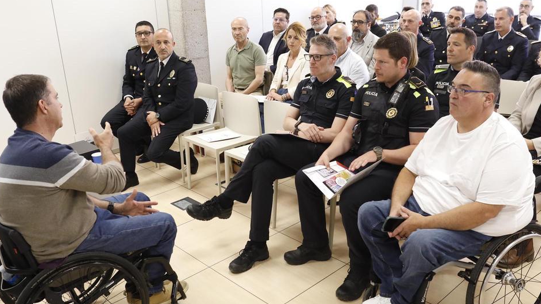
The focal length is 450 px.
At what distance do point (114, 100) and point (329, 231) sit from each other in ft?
10.0

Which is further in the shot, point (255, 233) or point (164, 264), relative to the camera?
point (255, 233)

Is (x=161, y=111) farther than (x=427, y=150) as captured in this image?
Yes

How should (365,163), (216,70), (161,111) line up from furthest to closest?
(216,70) > (161,111) > (365,163)

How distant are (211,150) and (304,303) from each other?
166cm

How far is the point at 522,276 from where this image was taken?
251cm

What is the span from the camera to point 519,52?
4.58 m

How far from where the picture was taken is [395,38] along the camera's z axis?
8.24 feet

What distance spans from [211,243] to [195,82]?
5.58ft

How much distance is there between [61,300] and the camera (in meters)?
1.86

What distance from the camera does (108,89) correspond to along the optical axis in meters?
4.80

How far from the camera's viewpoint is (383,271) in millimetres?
2120

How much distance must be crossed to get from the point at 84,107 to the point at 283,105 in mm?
2325

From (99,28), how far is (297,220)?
2.88 meters

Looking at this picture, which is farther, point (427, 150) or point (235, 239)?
point (235, 239)

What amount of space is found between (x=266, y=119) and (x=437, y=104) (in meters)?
1.48

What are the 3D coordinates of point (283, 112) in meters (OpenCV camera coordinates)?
(0.10, -0.31, 3.48)

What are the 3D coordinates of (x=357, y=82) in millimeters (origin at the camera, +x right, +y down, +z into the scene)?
(761, -602, 3893)

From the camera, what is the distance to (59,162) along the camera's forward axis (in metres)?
1.75

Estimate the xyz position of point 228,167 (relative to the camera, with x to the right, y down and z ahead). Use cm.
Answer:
(-34, 13, 369)

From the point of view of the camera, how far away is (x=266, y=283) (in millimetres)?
2596

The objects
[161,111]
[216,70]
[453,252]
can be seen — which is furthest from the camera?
[216,70]

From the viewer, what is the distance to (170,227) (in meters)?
2.07
